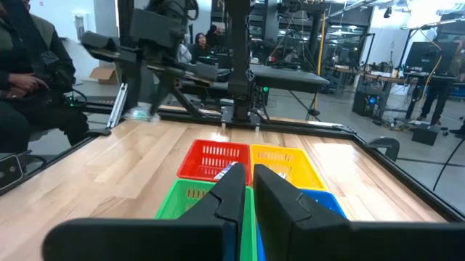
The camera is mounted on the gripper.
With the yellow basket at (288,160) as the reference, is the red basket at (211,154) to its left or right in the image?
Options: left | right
left
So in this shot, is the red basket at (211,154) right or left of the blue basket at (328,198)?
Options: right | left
left
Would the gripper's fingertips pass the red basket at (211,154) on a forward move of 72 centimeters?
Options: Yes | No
Yes
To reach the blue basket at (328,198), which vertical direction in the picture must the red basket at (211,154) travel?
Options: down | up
down
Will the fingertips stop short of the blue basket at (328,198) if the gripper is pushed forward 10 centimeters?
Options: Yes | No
Yes
